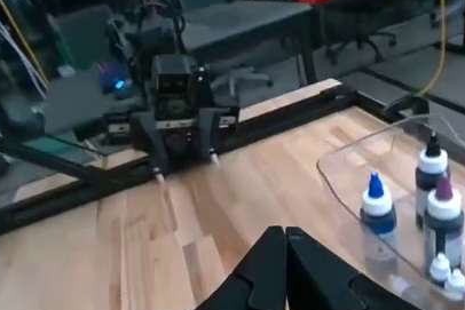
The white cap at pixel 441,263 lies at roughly 33.8 cm from the camera.
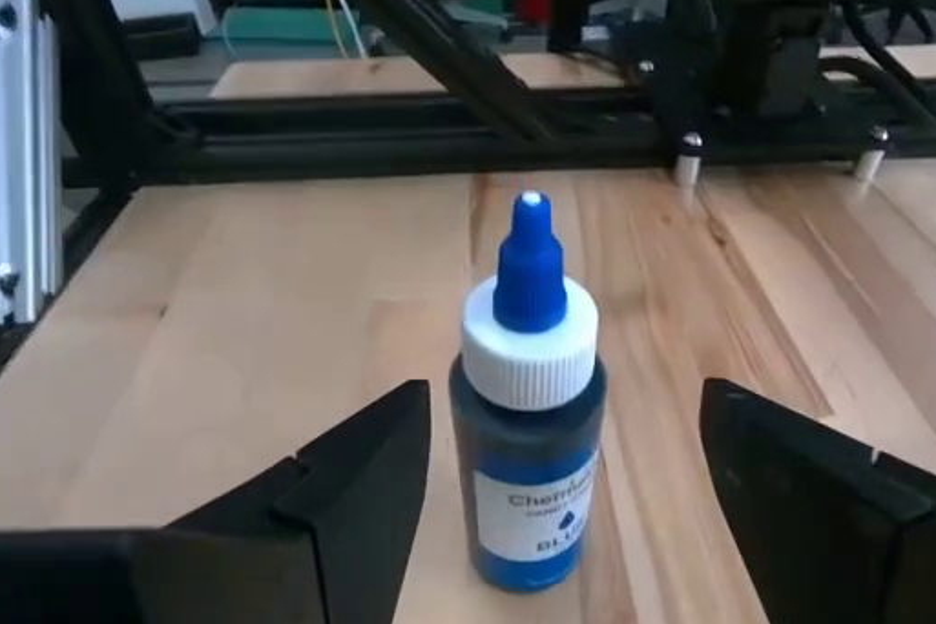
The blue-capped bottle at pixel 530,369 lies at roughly 10.9 cm from the camera.
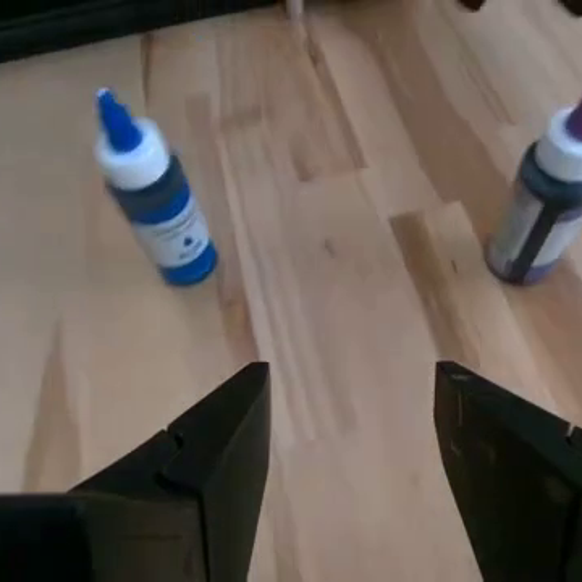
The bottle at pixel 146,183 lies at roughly 22.1 cm from the camera.
